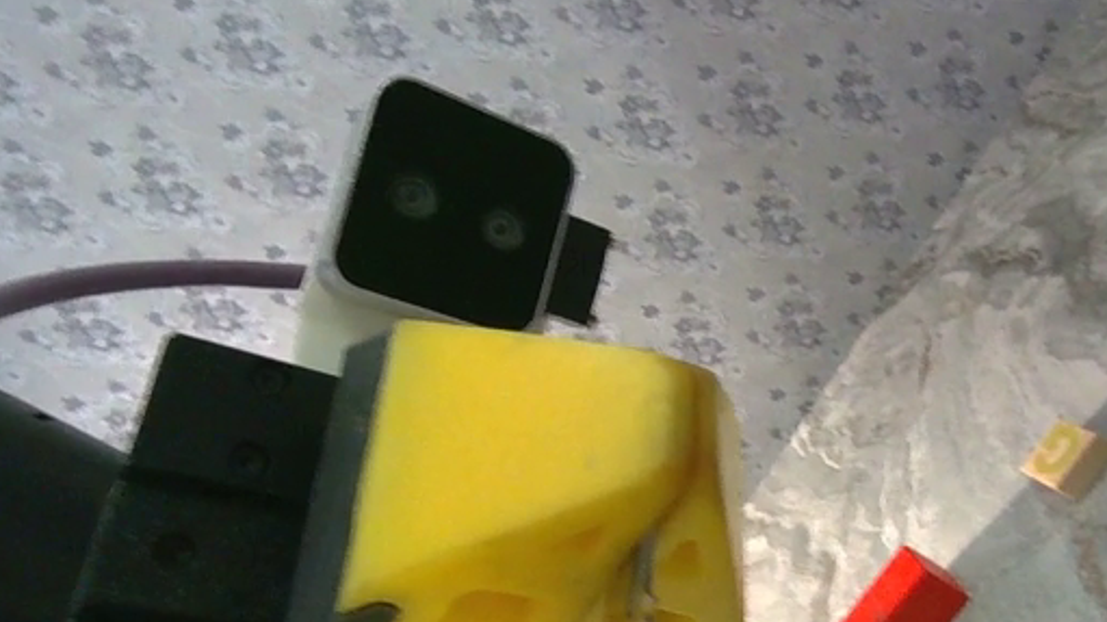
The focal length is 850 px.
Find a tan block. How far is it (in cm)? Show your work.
Pixel: (1069, 460)
Opposite edges: (1037, 443), (1101, 475)
Size in pixels = sqrt((1101 - 1037)**2 + (475 - 443)**2) = 72 px
Real size ~ 3.1 cm
Depth = focal length * real size / size in pixels = 850 * 3.1 / 72 = 36.6 cm
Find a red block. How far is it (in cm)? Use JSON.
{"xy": [904, 614], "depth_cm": 40.3}
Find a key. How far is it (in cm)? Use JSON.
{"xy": [646, 620], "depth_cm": 9.0}
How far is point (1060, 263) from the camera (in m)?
0.485
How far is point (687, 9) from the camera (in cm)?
63.1
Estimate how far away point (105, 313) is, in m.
0.599
